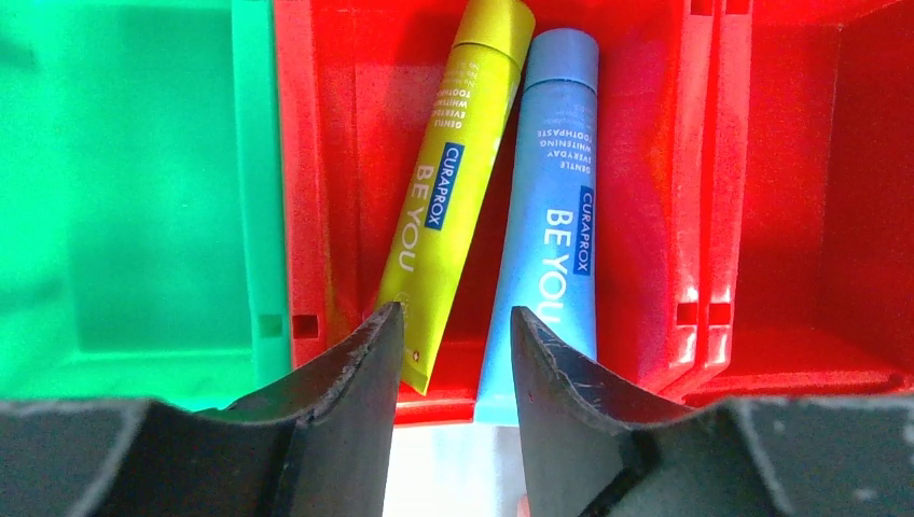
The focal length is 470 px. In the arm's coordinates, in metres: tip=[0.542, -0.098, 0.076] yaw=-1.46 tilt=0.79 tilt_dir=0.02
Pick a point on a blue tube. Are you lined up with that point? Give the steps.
Blue tube: pixel (556, 214)
Where the gripper would land if it went straight down: (450, 306)
Gap right in the picture ≈ 0.038 m
Gap up in the picture ≈ 0.033 m
Picture right, in the arm's axes = (cos(yaw), sin(yaw)) = (cos(-1.46), sin(-1.46)) = (0.111, -0.994)
Picture up, in the arm's axes = (-sin(yaw), cos(yaw)) = (0.994, 0.111)
Move = gap right × picture right + gap up × picture up = 0.038 × (0.111, -0.994) + 0.033 × (0.994, 0.111) = (0.037, -0.034) m
Goal = tip + move = (0.542, -0.098) + (0.037, -0.034) = (0.579, -0.132) m
Length of the move = √(0.037² + (-0.034)²) = 0.050 m
Lined up (within 0.02 m)? 0.050 ≥ 0.02, so no
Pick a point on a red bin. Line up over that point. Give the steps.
Red bin: pixel (648, 162)
Where the gripper would land if it went straight down: (450, 306)
Gap right in the picture ≈ 0.062 m
Gap up in the picture ≈ 0.048 m
Picture right, in the arm's axes = (cos(yaw), sin(yaw)) = (cos(-1.46), sin(-1.46)) = (0.111, -0.994)
Picture up, in the arm's axes = (-sin(yaw), cos(yaw)) = (0.994, 0.111)
Move = gap right × picture right + gap up × picture up = 0.062 × (0.111, -0.994) + 0.048 × (0.994, 0.111) = (0.055, -0.056) m
Goal = tip + move = (0.542, -0.098) + (0.055, -0.056) = (0.597, -0.154) m
Length of the move = √(0.055² + (-0.056)²) = 0.078 m
Lined up before moving (within 0.02 m)? 0.078 ≥ 0.02, so no
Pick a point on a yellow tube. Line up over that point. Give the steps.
Yellow tube: pixel (448, 194)
Where the gripper would land if it went straight down: (450, 306)
Gap right in the picture ≈ -0.001 m
Gap up in the picture ≈ 0.040 m
Picture right, in the arm's axes = (cos(yaw), sin(yaw)) = (cos(-1.46), sin(-1.46)) = (0.111, -0.994)
Picture up, in the arm's axes = (-sin(yaw), cos(yaw)) = (0.994, 0.111)
Move = gap right × picture right + gap up × picture up = -0.001 × (0.111, -0.994) + 0.040 × (0.994, 0.111) = (0.040, 0.005) m
Goal = tip + move = (0.542, -0.098) + (0.040, 0.005) = (0.582, -0.093) m
Length of the move = √(0.040² + 0.005²) = 0.040 m
Lined up before moving (within 0.02 m)? 0.040 ≥ 0.02, so no
